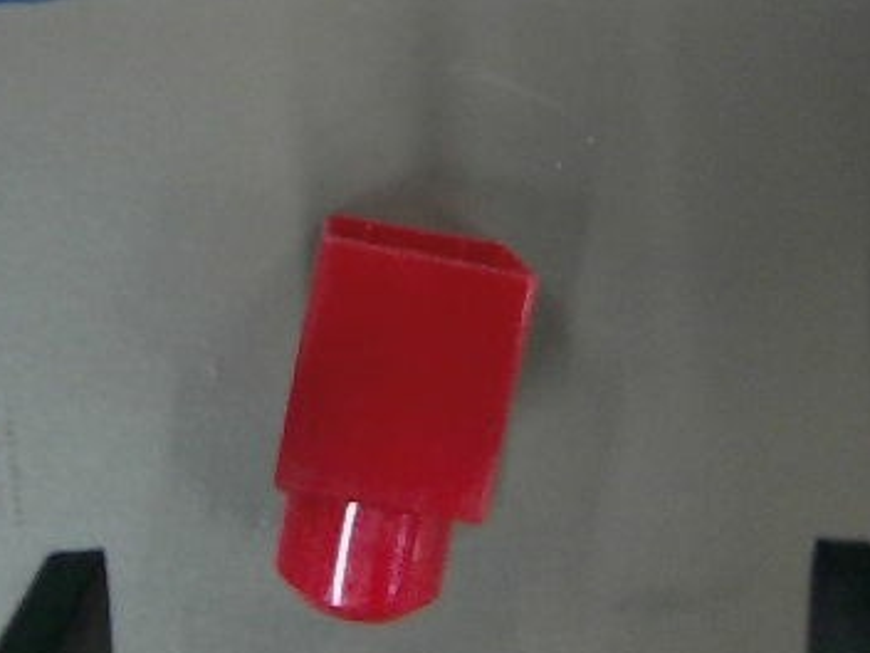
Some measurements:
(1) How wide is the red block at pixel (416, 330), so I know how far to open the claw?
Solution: 3.0 centimetres
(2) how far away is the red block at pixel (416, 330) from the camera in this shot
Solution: 16.2 centimetres
